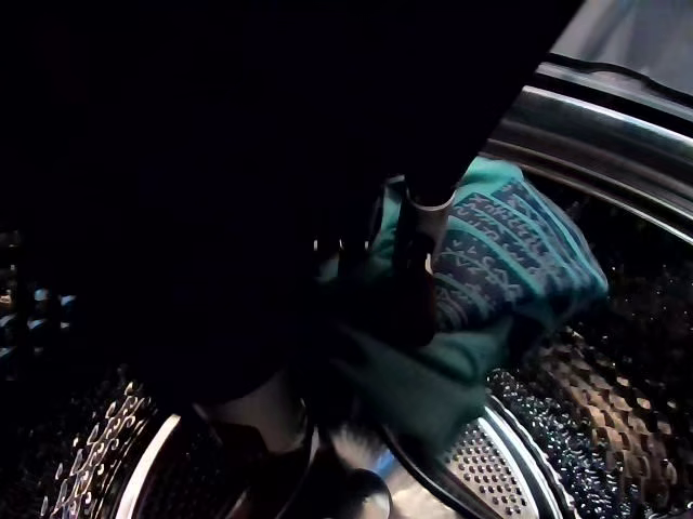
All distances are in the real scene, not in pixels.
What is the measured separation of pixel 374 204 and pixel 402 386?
75 mm

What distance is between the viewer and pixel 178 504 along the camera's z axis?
1.050 feet

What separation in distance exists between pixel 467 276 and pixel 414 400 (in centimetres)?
5.5

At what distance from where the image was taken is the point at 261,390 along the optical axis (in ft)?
0.411

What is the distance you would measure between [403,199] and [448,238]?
4.5cm

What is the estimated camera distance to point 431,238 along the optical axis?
0.106 m

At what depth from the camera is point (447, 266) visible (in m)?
0.138

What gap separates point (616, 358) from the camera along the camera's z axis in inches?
11.57

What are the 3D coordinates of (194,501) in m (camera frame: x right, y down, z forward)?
(-0.142, 0.227, 0.321)

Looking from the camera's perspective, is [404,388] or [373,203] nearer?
[373,203]

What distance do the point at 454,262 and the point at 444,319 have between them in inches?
0.96

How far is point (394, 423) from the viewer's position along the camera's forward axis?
0.424 feet

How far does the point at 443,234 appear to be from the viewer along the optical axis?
10.7cm

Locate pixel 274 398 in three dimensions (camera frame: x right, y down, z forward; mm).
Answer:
(-27, 54, 140)

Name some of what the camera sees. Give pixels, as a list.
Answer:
- teal patterned cloth [509, 261]
- perforated drum [541, 434]

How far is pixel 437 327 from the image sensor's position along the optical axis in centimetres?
13.3
